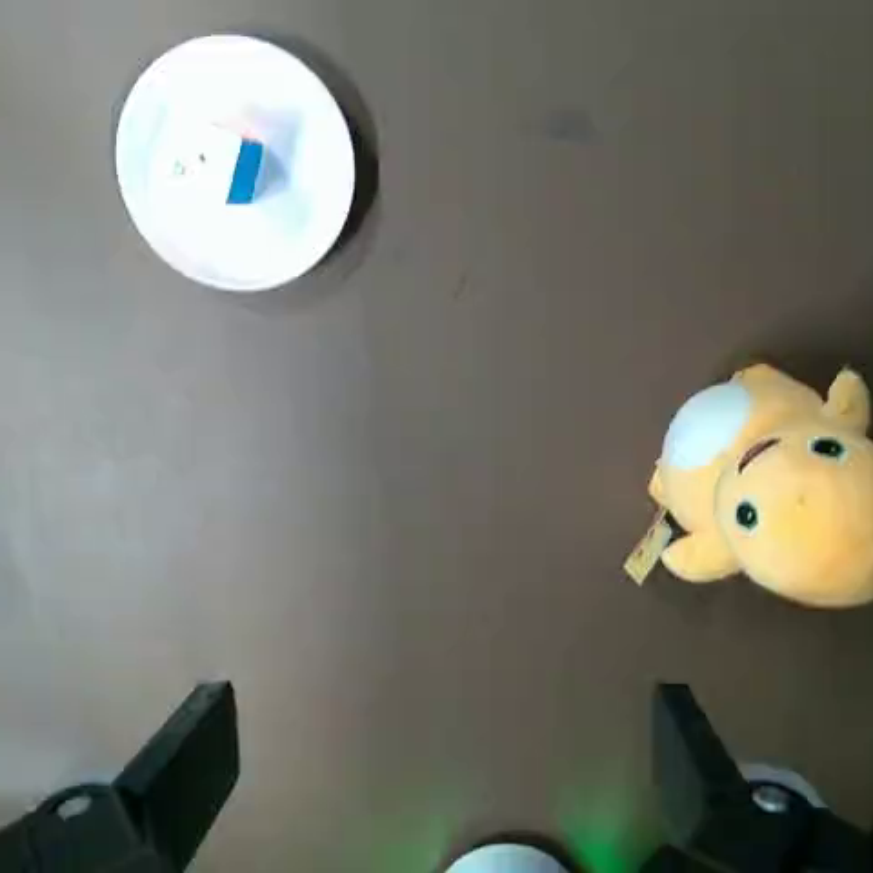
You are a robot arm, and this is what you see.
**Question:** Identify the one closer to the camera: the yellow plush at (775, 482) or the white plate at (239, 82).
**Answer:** The yellow plush.

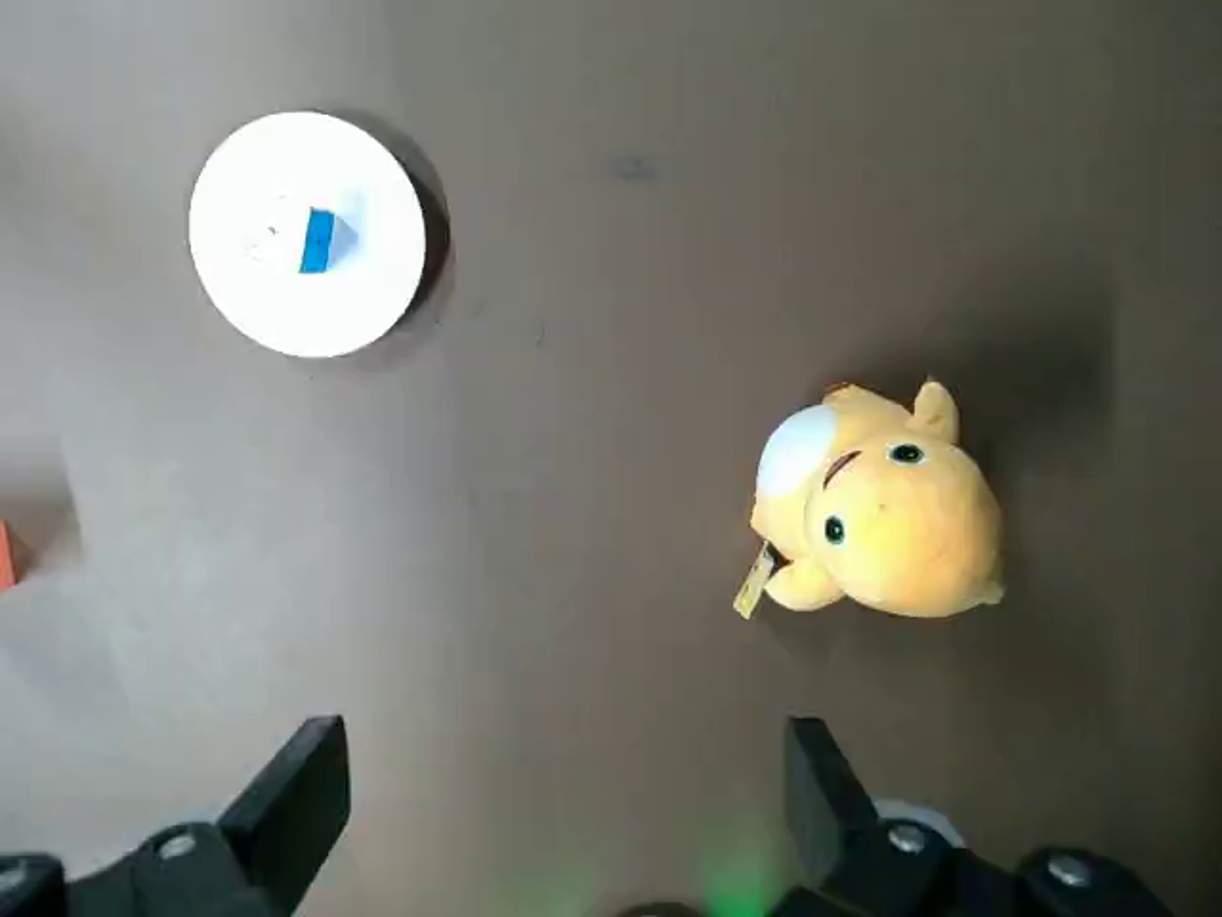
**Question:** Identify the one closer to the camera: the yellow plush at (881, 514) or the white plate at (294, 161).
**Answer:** The yellow plush.

